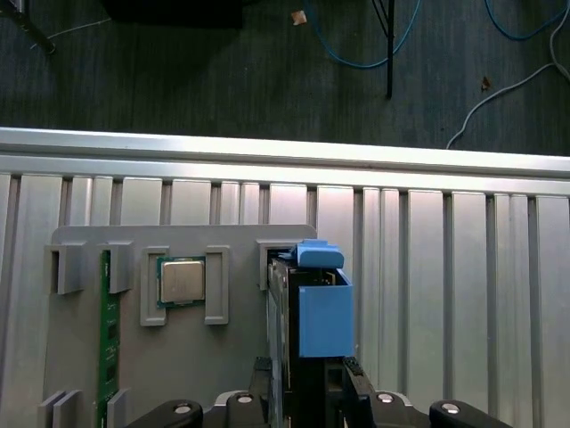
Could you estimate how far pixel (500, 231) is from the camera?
I'd say 307 millimeters.

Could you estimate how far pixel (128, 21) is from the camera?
I'd say 1121 millimeters.

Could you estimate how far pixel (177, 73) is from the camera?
I'd say 1121 millimeters.

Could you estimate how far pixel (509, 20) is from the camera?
I'd say 1244 millimeters.

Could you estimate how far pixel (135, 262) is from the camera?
I'd say 268 millimeters.

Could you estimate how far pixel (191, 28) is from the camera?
I'd say 1136 millimeters.

